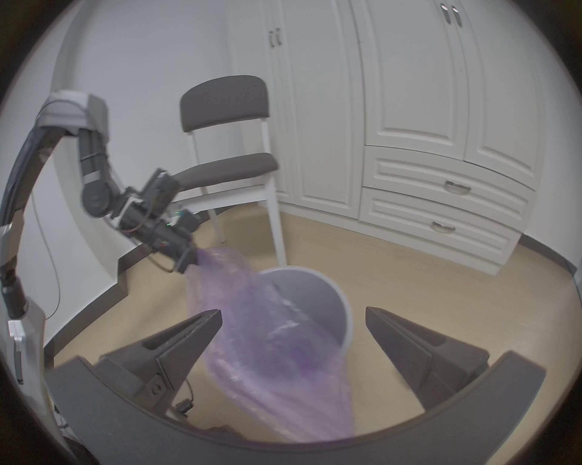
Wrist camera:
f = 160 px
how much further is the spot at pixel [325, 167] than the spot at pixel [384, 305] from the cam Answer: 27.8 cm
Let me know the depth of the spot at pixel [269, 181]. Answer: 36.4 cm
If I'm looking through this camera, how far away is the spot at pixel [342, 355]? Answer: 17.7 cm
What's the straight distance from the spot at pixel [269, 181] over to the spot at pixel [165, 144]? Answer: 86.6 cm
So how far is the spot at pixel [226, 114] from the spot at pixel [271, 160]? Answer: 41.2 cm
